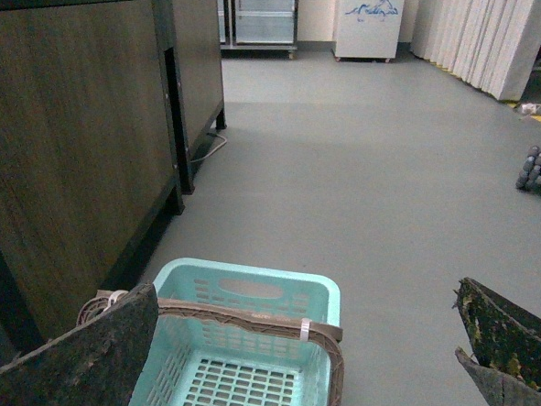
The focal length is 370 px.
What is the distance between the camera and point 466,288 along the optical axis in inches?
3.66

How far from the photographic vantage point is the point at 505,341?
80 mm

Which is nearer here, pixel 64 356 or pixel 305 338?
pixel 64 356

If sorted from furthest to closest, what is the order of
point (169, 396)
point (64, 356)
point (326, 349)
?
point (169, 396), point (326, 349), point (64, 356)

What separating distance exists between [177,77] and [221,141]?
0.586 metres

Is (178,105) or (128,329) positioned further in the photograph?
(178,105)

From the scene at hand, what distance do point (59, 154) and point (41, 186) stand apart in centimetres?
6.0

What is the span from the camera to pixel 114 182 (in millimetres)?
680

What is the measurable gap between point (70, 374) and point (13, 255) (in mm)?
445

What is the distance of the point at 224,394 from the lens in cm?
60.1

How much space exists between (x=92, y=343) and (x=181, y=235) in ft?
2.999

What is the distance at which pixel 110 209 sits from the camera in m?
0.663

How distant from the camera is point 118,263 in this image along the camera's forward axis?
699 millimetres

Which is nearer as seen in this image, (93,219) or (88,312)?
(88,312)

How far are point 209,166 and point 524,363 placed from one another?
132.2cm

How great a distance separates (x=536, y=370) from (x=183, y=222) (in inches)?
39.15

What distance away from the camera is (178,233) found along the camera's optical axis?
97.1 cm

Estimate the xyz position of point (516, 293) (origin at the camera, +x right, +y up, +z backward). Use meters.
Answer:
(0.537, -0.198, -0.788)

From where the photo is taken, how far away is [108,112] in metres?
0.654

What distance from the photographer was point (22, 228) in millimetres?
438

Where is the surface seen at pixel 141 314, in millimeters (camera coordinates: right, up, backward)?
(-32, -27, -88)

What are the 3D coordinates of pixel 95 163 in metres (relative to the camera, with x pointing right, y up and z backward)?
(-0.294, 0.066, -0.611)

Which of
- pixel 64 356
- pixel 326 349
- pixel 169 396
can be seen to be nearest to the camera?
pixel 64 356
